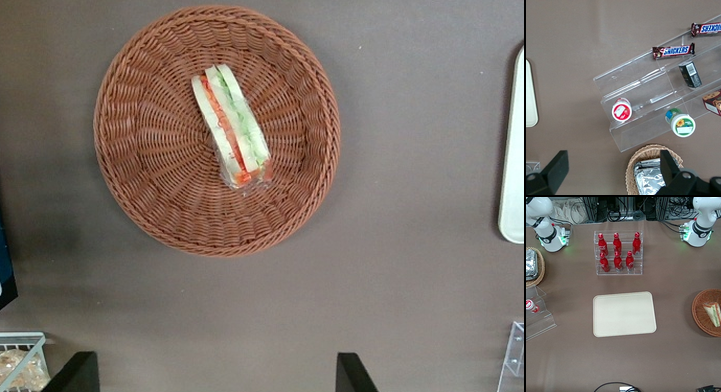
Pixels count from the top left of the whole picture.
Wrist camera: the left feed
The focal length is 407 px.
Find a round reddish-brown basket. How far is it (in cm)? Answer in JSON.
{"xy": [143, 149], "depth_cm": 52.7}
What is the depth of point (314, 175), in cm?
49.5
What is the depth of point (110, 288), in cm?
61.7
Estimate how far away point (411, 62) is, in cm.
48.7
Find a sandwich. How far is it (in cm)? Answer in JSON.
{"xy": [233, 128], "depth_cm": 43.2}
